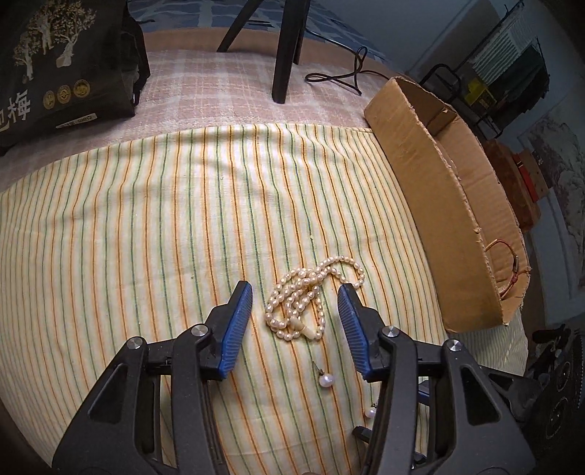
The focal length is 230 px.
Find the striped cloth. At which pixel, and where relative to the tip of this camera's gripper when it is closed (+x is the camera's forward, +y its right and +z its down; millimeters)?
[146,227], offset (-18, -85, -37)

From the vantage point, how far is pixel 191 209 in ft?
0.410

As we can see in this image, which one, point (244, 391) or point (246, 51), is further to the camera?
point (246, 51)

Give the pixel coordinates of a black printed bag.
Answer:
(62, 62)

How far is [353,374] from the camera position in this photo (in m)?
0.120

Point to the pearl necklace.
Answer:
(311, 292)

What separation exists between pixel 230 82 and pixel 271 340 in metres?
0.230

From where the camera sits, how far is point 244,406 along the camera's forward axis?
9.4 centimetres

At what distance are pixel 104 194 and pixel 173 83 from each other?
5.32 inches

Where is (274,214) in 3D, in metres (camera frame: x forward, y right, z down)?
(0.143, -0.012, -0.010)

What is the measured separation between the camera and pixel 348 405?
0.111 meters

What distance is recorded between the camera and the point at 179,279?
110 millimetres

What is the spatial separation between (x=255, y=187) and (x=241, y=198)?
13mm

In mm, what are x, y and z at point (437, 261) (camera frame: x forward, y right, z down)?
(165, 125, 26)

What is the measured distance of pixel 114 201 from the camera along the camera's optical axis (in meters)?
0.108

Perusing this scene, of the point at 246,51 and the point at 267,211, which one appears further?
the point at 246,51

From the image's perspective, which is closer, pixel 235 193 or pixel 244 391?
pixel 244 391

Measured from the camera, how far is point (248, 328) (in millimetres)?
113

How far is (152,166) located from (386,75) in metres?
0.456

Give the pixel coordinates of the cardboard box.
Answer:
(421, 205)

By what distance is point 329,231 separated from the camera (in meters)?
0.153
